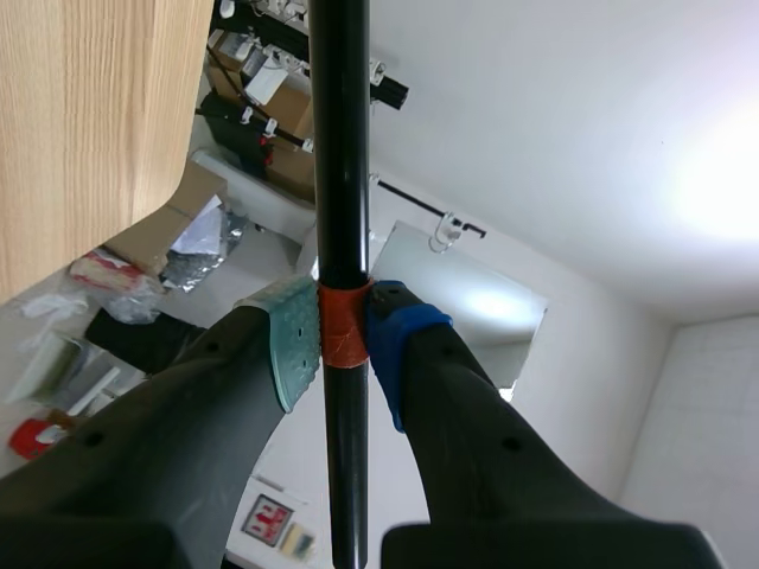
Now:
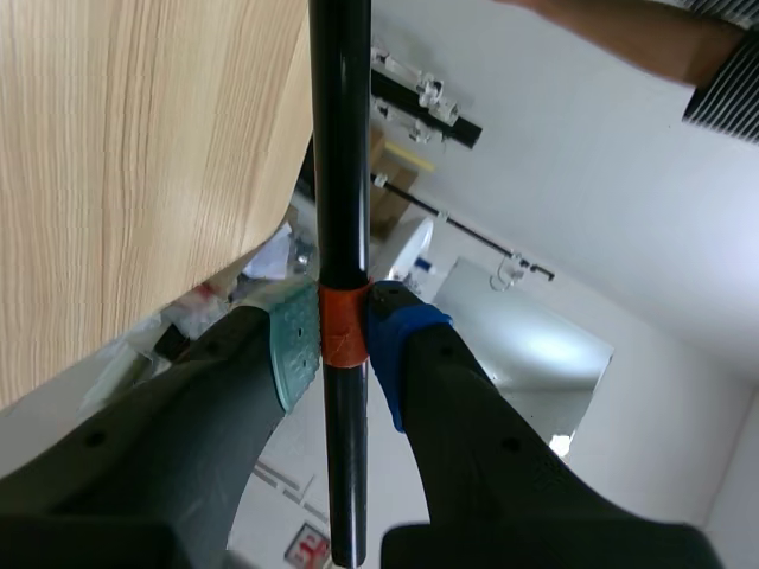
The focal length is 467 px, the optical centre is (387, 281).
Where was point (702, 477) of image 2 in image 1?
[630, 412]
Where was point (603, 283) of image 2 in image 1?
[535, 239]
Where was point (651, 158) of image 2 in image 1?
[572, 113]
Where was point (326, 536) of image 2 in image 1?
[283, 505]
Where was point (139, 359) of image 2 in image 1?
[68, 347]
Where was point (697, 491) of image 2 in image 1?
[626, 425]
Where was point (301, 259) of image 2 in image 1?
[235, 232]
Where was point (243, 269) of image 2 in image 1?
[172, 246]
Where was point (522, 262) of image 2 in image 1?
[454, 221]
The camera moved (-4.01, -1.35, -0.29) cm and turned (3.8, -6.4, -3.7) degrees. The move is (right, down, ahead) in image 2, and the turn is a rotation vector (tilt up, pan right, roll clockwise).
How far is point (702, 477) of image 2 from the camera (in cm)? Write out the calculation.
In image 1: (630, 412)
Lens distortion: small
With the camera's turn undone = (630, 412) rotated by (-3.8, 6.4, 3.7) degrees = (696, 475)
Shift in x = 696 - 702 = -6 px, too small to triangulate
Estimated depth ≈ 216.7 cm
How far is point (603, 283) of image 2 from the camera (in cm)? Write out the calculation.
In image 1: (535, 239)
Lens distortion: small
With the camera's turn undone = (535, 239) rotated by (-3.8, 6.4, 3.7) degrees = (596, 281)
Shift in x = 596 - 603 = -7 px, too small to triangulate
Estimated depth ≈ 227.7 cm
